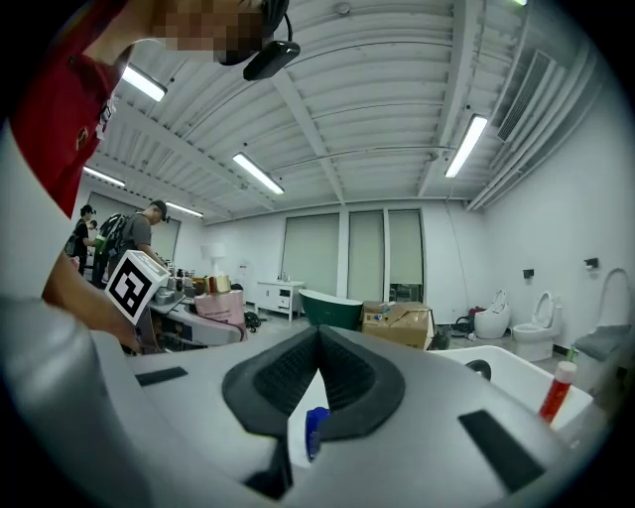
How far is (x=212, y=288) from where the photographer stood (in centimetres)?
17.7

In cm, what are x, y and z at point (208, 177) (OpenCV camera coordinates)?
(-246.6, -168.5, 269.5)

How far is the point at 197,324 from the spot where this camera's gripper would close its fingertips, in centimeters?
14.5

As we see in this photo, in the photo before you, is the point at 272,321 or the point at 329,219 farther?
the point at 329,219

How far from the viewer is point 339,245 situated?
343.2 cm

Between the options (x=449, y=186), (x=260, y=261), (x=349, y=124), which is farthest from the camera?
(x=260, y=261)

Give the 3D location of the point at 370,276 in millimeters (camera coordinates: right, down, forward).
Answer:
(1132, 527, 3205)

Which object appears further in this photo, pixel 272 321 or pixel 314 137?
pixel 272 321

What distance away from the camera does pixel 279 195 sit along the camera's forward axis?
143.16 inches

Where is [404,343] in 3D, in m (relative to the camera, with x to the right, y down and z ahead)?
(0.969, 1.044, 1.427)

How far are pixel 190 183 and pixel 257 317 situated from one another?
11.606 feet

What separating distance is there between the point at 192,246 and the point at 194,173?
3.318m

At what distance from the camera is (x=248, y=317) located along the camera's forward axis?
8.057 feet

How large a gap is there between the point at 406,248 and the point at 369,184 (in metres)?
1.608

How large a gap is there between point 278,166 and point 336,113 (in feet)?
4.717

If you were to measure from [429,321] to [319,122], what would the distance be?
280.3cm

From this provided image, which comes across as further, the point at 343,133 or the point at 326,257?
the point at 326,257

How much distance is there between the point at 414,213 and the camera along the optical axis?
3.076m

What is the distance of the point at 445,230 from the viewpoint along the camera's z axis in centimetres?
263.2

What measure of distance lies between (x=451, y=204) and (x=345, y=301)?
3191mm

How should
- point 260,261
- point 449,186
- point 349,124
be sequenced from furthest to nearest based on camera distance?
point 260,261 > point 449,186 > point 349,124

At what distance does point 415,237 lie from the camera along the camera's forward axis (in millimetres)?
2999

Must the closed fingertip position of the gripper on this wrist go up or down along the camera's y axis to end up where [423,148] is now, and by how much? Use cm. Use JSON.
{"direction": "up", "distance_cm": 144.3}

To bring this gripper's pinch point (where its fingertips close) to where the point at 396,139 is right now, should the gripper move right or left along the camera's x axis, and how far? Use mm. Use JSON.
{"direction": "right", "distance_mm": 1121}

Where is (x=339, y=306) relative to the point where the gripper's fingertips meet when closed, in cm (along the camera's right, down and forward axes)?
(36.3, 88.4, 242.0)

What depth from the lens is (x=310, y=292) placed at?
3.086 metres

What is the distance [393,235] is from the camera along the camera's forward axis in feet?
10.396
